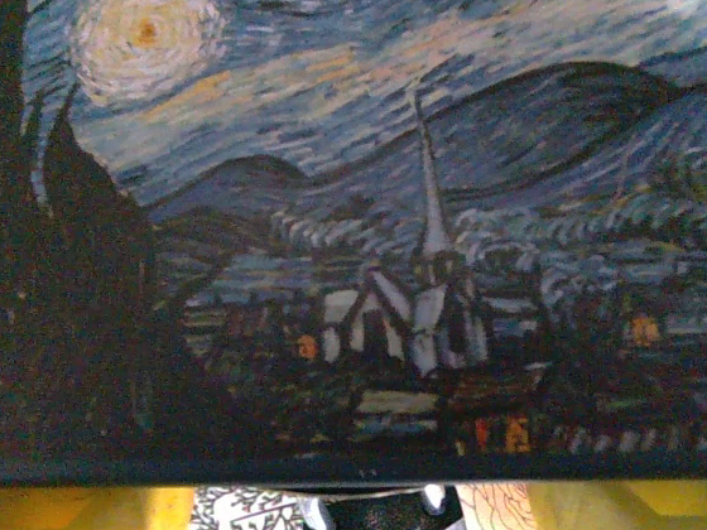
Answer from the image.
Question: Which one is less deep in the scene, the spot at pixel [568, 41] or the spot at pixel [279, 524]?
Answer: spot at pixel [568, 41]

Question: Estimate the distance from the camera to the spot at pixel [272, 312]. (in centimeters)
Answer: 8.3

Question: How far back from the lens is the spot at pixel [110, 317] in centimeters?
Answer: 8.6

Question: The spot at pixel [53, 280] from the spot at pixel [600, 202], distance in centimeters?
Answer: 9.7

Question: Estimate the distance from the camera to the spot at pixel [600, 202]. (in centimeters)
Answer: 8.2

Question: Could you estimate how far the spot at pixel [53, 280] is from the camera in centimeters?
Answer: 8.9

